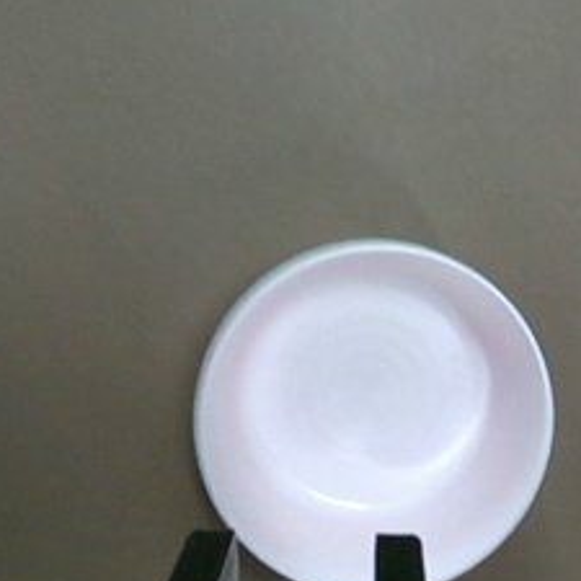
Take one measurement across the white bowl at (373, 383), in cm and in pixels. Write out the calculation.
Real size ~ 12.6 cm
Edges: (194, 418), (551, 418)
Size in the image = 551 - 194 = 357 px
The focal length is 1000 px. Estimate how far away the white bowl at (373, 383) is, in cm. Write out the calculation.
Distance from the camera = focal length * real size / size in the image = 1000 * 12.6 / 357 = 35.3 cm
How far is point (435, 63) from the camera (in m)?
0.380
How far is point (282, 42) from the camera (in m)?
0.373
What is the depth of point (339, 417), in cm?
36.6
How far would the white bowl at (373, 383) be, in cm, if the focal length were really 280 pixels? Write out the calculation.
Distance from the camera = focal length * real size / size in the image = 280 * 12.6 / 357 = 9.9 cm
